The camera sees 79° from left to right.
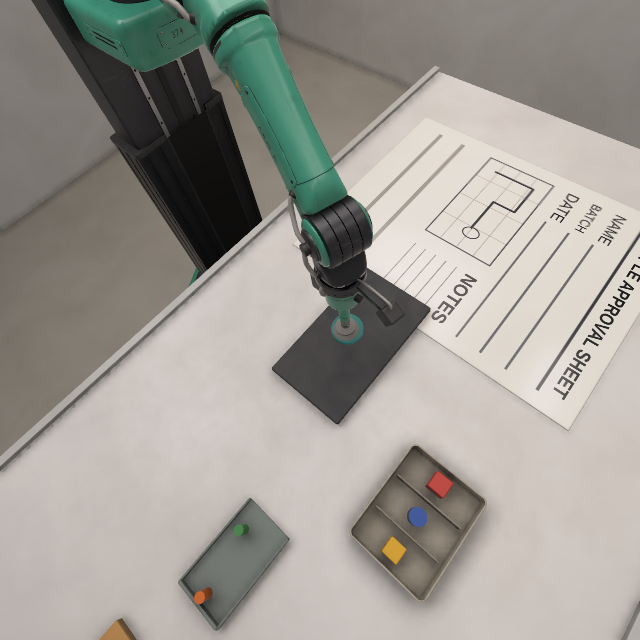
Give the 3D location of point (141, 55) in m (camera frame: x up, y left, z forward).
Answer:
(0.429, 0.290, 0.625)

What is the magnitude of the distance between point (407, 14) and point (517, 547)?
2.42 metres

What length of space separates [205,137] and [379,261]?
579 millimetres

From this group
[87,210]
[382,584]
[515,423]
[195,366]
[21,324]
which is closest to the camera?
[382,584]

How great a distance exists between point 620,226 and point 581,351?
1.082 ft

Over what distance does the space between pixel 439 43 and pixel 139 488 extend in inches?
94.25

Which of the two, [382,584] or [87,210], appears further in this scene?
[87,210]

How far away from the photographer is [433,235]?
34.36 inches

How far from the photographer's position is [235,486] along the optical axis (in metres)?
0.68

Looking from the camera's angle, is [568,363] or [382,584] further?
[568,363]

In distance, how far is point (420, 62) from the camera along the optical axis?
2165 mm

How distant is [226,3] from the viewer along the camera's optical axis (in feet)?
1.13

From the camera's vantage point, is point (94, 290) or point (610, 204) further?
point (94, 290)

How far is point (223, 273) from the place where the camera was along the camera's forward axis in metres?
0.88

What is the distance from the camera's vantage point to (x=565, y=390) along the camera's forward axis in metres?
0.69

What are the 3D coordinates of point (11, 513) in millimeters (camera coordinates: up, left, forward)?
(-346, 552, 690)

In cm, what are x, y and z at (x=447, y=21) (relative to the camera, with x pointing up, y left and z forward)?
(148.4, -63.4, 191.4)

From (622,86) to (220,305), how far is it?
194.7 cm

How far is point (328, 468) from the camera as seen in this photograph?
2.216 feet

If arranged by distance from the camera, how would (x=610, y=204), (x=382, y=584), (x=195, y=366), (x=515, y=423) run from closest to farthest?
(x=382, y=584) → (x=515, y=423) → (x=195, y=366) → (x=610, y=204)

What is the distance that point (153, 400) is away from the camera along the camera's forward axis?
0.76 meters

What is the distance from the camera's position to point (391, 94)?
231.2 cm

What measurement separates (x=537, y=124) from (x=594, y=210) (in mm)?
302
